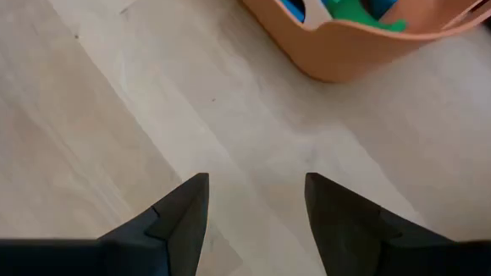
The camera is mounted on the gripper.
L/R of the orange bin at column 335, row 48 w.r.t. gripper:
right
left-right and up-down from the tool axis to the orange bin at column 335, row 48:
5.3 cm to the right and 4.7 cm up
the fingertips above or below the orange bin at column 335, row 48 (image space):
below
